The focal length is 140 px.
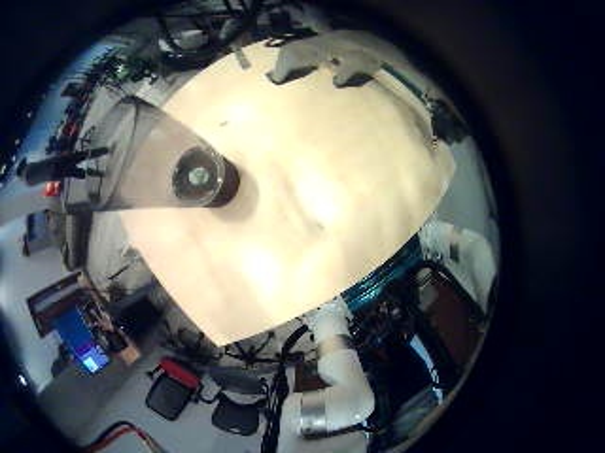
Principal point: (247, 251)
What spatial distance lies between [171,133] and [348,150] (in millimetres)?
334

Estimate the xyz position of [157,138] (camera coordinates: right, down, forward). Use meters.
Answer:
(-0.073, -0.093, 0.083)

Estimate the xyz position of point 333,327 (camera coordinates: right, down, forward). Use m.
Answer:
(0.217, 0.191, 0.290)

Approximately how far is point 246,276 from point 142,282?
1.84m

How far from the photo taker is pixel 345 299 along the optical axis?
1.191 feet

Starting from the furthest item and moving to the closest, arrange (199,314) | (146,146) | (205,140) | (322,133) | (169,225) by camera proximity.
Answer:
(199,314) → (169,225) → (322,133) → (205,140) → (146,146)

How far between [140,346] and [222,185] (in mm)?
2352

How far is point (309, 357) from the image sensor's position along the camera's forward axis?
130.8cm

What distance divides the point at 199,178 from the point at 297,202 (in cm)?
20.5

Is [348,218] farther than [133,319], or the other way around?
[133,319]

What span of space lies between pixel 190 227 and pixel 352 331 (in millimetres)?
687

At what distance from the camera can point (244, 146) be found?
270 millimetres

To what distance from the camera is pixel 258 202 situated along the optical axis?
0.30 metres

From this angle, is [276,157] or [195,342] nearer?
[276,157]

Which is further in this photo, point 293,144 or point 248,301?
point 248,301

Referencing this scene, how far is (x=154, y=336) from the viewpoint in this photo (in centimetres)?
171.1

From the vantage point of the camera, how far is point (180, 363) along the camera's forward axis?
115.8 cm

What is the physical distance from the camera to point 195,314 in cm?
44.0

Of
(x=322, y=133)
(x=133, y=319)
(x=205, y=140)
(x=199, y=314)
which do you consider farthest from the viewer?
(x=133, y=319)

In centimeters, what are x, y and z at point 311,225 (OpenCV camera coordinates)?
(13.9, -5.5, 28.6)

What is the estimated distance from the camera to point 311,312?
1.253 ft

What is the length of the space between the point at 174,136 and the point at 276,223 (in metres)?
0.25

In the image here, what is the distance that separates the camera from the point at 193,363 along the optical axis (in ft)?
5.08
